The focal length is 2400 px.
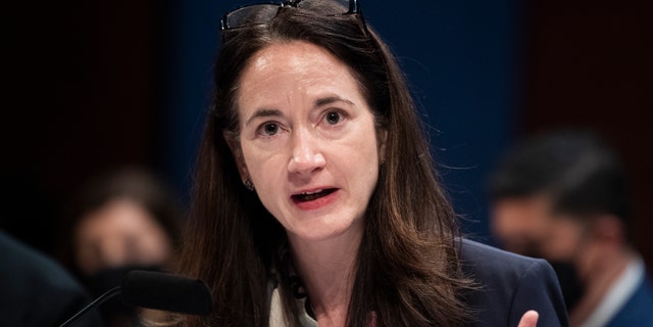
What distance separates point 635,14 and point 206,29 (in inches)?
85.1

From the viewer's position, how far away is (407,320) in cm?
513

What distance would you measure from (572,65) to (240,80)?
20.5 feet

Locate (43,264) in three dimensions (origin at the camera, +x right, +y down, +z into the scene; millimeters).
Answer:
(-798, 283, 6773)

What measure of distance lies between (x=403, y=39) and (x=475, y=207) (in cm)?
86

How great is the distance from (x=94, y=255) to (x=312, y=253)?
431 cm

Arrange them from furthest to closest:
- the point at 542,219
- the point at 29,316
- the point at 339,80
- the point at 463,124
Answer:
the point at 463,124
the point at 542,219
the point at 29,316
the point at 339,80

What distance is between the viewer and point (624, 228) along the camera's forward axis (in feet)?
27.5

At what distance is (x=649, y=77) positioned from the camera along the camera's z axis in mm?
11391

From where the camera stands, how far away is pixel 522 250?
27.5ft

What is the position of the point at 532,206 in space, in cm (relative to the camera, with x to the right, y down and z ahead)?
(73, 15, 848)

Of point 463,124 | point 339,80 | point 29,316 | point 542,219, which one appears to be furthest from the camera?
point 463,124

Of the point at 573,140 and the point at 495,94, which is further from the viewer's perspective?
the point at 495,94

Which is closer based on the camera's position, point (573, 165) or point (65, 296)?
point (65, 296)

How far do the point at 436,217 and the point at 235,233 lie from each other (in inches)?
21.5

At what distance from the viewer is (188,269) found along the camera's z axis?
19.0 ft

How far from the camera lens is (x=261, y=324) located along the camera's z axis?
18.0 ft

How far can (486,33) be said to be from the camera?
11367 millimetres

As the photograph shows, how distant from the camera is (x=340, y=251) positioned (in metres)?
5.48

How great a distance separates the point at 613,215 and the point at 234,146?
297 cm

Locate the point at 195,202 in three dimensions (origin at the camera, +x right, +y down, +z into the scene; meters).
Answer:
(-0.32, 0.10, 5.86)

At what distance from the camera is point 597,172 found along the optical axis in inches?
332

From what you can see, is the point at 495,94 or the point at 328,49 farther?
the point at 495,94
